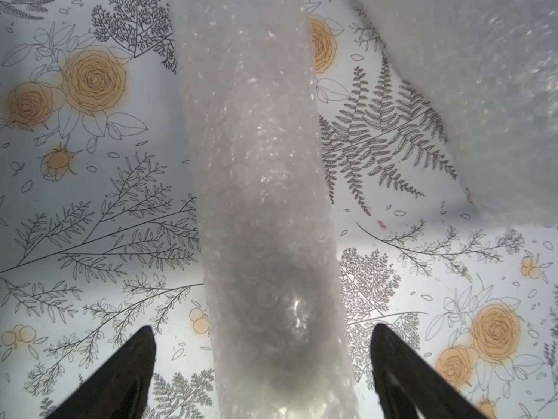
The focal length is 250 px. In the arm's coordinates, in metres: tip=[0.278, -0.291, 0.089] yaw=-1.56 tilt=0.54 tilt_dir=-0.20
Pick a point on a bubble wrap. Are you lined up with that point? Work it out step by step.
Bubble wrap: pixel (501, 40)
Spot straight below the gripper: (245, 280)
Offset right in the image ≈ 0.118 m
Offset up in the image ≈ 0.121 m
Image right, in the arm's axes = (cos(yaw), sin(yaw)) = (cos(-1.56), sin(-1.56)) = (0.011, -1.000)
Image up, in the arm's axes = (-sin(yaw), cos(yaw)) = (1.000, 0.011)
Move = offset right * image right + offset up * image up = 0.118 * (0.011, -1.000) + 0.121 * (1.000, 0.011) = (0.122, -0.117) m
Target = tip + move = (0.278, -0.291) + (0.122, -0.117) = (0.400, -0.408) m
Distance to move = sqrt(0.122^2 + (-0.117)^2) = 0.169 m
Lined up (within 0.02 m)? 0.169 >= 0.02, so no
